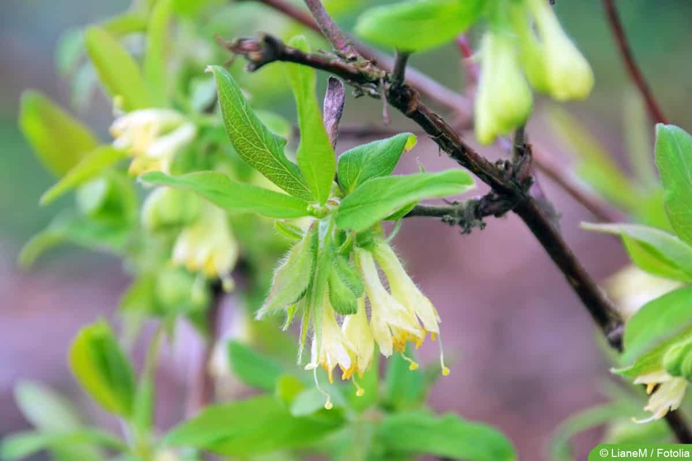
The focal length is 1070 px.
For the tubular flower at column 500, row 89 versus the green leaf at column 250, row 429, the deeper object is the green leaf.
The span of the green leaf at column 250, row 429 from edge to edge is 1 cm.
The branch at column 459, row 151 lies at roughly 14 cm from the camera.
